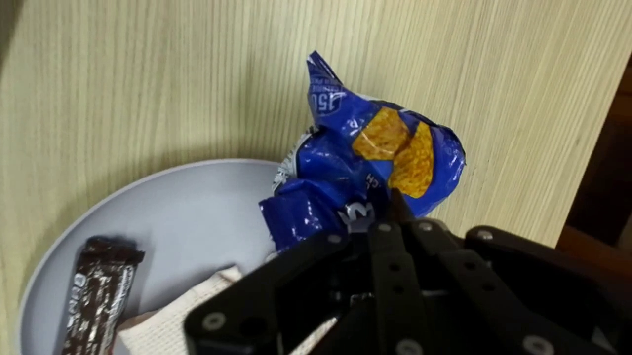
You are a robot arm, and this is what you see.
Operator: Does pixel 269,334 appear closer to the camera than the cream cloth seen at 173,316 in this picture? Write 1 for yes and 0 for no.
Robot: 1
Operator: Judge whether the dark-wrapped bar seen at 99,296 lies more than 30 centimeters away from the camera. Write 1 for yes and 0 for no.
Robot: 0
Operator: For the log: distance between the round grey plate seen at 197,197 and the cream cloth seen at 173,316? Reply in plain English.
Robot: Looks like 9.1 centimeters.
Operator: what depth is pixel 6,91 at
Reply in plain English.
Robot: Looks like 19.9 centimeters.
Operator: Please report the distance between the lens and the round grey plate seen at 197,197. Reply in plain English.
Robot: The round grey plate seen at 197,197 sits about 24.9 centimeters away.
